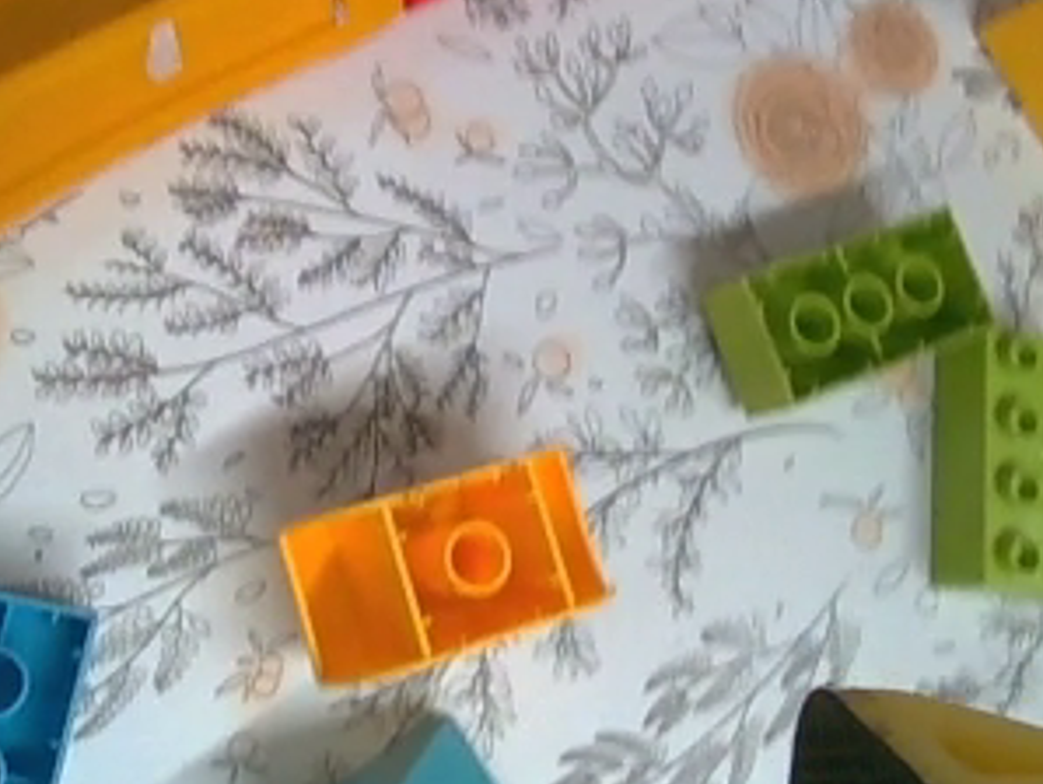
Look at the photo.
Tell me how wide the green lego located at (813, 323) is.
a: 1.2 inches b: 0.6 inches c: 0.3 inches
Answer: a
What's your best estimate of how long the orange lego located at (407, 579) is?
a: 3.5 inches b: 2.4 inches c: 5.2 inches
Answer: b
What's the orange lego located at (407, 579)'s width?
a: 2.1 inches b: 3.8 inches c: 1.2 inches d: 0.7 inches
Answer: c
Work out how far the orange lego located at (407, 579) is from the camera's viewpoint.
a: 7.0 inches b: 9.9 inches c: 14.0 inches d: 4.9 inches
Answer: b
Between the green lego located at (813, 323) and the orange lego located at (407, 579), how far is it?
a: 34.1 inches b: 5.0 inches c: 9.5 inches d: 18.0 inches
Answer: b
